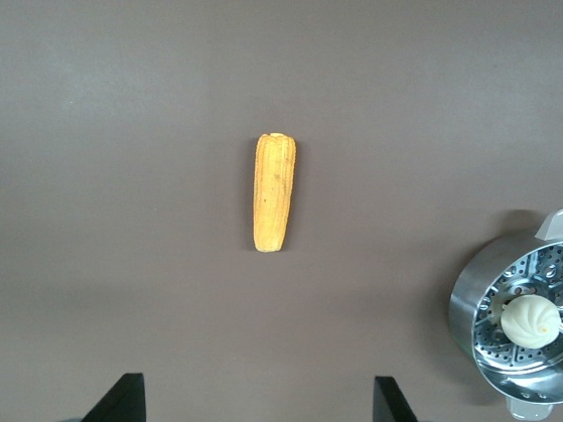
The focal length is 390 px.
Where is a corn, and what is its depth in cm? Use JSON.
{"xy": [276, 148], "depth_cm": 49.0}
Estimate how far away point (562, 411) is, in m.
0.65
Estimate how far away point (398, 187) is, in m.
0.55
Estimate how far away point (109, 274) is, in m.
0.57
